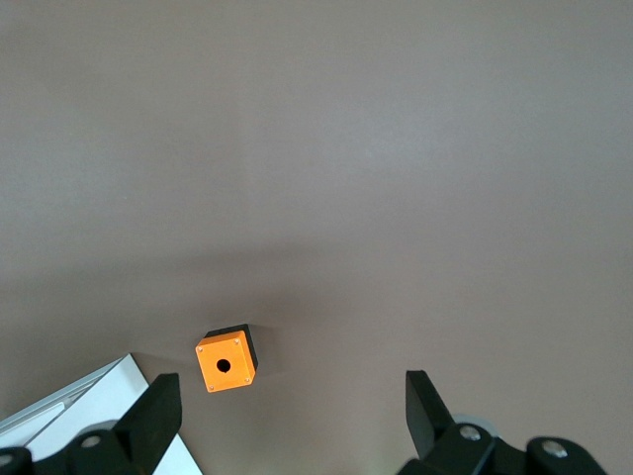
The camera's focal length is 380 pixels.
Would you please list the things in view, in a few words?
Orange and black box, white angular object, black gripper fingers, greyish surface
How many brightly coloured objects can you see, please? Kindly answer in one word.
One
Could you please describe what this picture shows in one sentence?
A small orange and black box with a dark round spot sits on a plain greyish surface, with a white angular object at the lower left and two black gripper fingers at the bottom.
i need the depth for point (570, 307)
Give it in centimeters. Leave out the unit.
62.4
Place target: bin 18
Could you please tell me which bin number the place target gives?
The place target is bin 18.
